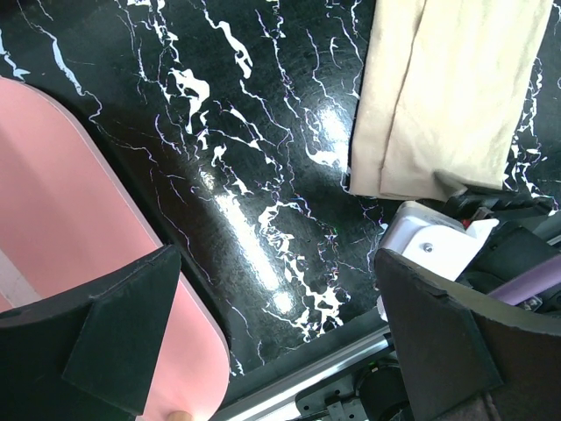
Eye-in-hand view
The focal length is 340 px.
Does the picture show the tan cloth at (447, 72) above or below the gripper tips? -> above
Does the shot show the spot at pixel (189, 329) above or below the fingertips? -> below
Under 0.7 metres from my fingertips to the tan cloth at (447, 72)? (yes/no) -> yes
